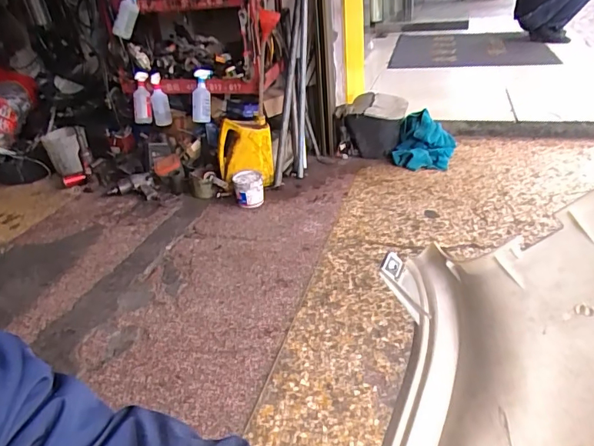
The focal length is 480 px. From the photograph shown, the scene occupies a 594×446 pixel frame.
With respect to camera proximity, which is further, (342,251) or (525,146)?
(525,146)

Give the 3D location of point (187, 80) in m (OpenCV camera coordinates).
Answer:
(-0.477, -0.621, 2.073)

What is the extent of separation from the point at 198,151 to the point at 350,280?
3.613ft

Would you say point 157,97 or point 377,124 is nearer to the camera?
point 157,97

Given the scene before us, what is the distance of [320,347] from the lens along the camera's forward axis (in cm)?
120.4

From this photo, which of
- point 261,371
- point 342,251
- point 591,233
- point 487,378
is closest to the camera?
point 591,233

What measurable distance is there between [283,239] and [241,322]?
1.478 ft

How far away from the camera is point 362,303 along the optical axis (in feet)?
4.47

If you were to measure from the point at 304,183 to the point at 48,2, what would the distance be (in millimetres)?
1612

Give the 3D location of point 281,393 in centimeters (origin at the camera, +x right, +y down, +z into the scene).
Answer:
(-3.4, 39.1, 109.3)

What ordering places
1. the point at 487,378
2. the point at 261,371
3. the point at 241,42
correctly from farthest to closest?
the point at 241,42 > the point at 261,371 > the point at 487,378

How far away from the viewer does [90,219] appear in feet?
6.45

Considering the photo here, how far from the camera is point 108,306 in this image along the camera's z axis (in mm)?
1394

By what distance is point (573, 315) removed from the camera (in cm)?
26.6

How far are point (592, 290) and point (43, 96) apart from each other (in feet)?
9.16

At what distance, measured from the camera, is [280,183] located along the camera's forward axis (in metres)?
2.13

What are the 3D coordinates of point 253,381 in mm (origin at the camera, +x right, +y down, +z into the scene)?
(-103, 376, 1127)

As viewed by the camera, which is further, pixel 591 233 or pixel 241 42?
pixel 241 42

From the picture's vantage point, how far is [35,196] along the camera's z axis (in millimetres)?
2149

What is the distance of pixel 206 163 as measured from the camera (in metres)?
2.16

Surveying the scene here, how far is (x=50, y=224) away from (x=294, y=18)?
1.39 meters

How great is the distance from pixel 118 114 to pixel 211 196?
657 mm

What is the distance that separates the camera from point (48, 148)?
2252mm
